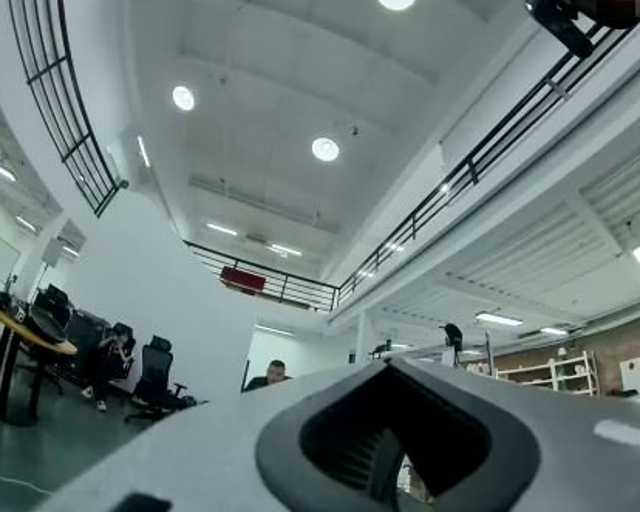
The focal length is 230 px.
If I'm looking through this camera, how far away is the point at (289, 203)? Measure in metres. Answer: approximately 7.037 m
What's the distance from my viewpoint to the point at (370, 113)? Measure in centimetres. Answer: approximately 416.1 cm
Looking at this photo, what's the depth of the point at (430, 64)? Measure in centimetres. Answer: approximately 302.1 cm
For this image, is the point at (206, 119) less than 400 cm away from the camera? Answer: no
